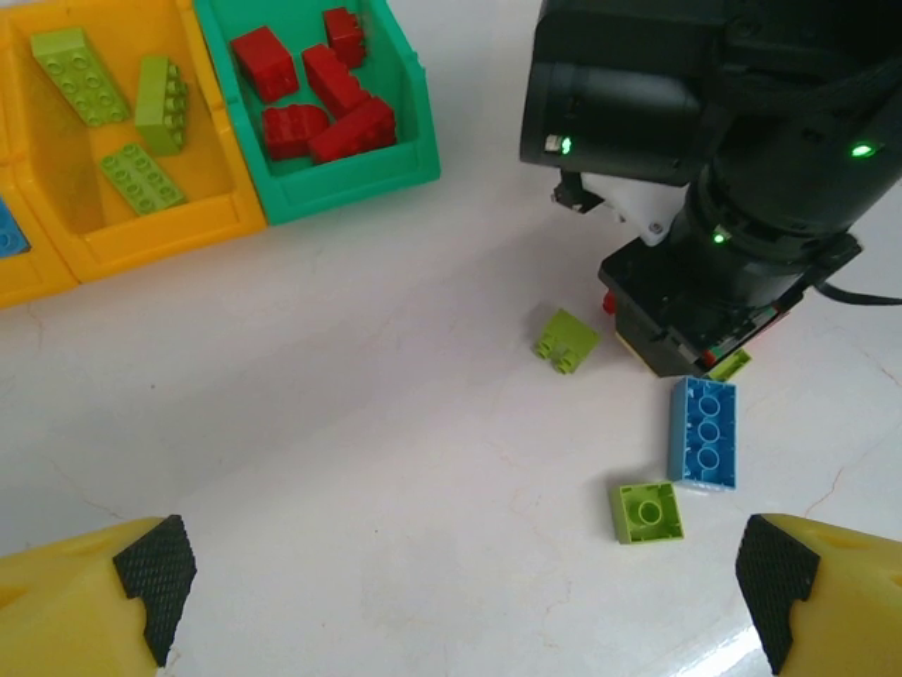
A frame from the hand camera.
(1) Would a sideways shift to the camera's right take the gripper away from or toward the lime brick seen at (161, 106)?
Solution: away from
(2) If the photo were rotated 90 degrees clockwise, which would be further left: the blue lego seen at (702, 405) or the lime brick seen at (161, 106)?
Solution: the blue lego
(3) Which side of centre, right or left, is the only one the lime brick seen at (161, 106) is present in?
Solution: left
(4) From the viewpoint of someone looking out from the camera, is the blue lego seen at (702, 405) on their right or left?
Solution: right
